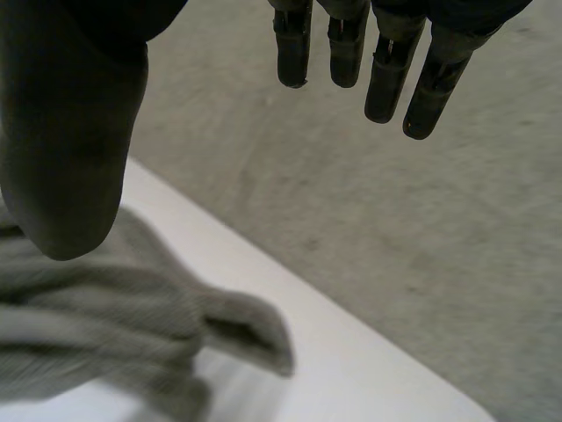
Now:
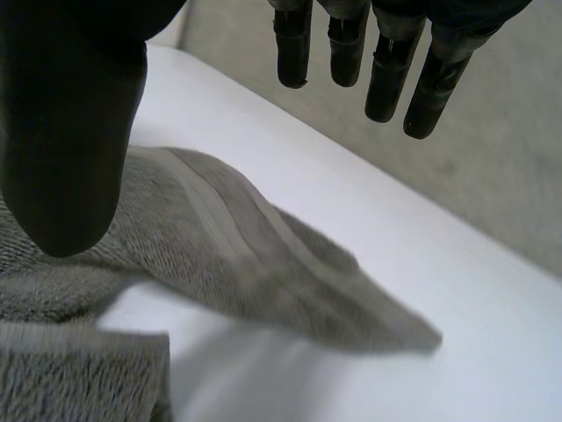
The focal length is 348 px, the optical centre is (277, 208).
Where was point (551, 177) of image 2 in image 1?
[395, 257]
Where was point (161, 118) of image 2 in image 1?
out of view
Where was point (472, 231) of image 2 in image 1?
[333, 307]
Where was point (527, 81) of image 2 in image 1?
[373, 171]
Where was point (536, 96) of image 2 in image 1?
[380, 185]
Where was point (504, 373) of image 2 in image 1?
out of view
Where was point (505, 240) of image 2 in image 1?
[361, 315]
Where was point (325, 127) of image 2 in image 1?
[195, 196]
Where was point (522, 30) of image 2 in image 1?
[367, 128]
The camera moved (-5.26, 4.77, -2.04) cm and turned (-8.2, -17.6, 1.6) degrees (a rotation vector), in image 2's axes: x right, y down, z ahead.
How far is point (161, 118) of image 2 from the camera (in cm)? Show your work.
In image 1: out of view, so can't triangulate
Depth ≈ 51.2 cm
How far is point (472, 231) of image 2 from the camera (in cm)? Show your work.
In image 1: (333, 307)
Lens distortion: small
Without the rotation = (333, 307) rotated by (8.2, 17.6, -1.6) degrees = (451, 259)
Parallax in y = 259 − 231 = 28 px
Pixels from centre = 259 − 208 = 51 px
Depth = (focal length × move down − pixels from centre × move ahead) ÷ parallax = (348 × 4.77 − 51 × (-2.04)) ÷ 28 = (1659.96 − (-104.04)) ÷ 28 = 1764 ÷ 28 = 63.0 cm
